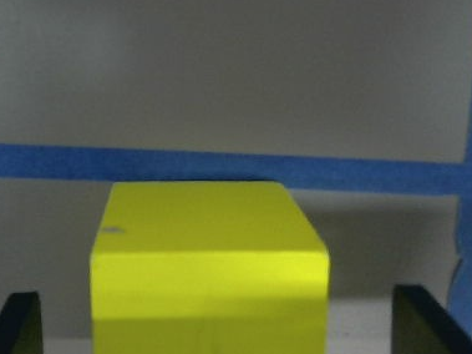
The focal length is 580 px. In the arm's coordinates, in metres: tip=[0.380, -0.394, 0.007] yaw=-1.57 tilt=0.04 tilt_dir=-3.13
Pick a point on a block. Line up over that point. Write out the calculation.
Block: at (209, 271)
Going straight down, the gripper lands at: (209, 283)
Gap right in the picture ~ -0.004 m
Gap up in the picture ~ 0.029 m
Picture right, in the arm's axes = (cos(yaw), sin(yaw)) = (cos(-1.57), sin(-1.57)) = (0.001, -1.000)
Picture up, in the arm's axes = (-sin(yaw), cos(yaw)) = (1.000, 0.001)
Move = gap right * picture right + gap up * picture up = -0.004 * (0.001, -1.000) + 0.029 * (1.000, 0.001) = (0.029, 0.004) m
New position = tip + move = (0.380, -0.394) + (0.029, 0.004) = (0.409, -0.390) m
Distance to move = sqrt(0.029**2 + 0.004**2) = 0.029 m
Lined up already (within 0.02 m)? 0.029 >= 0.02, so no
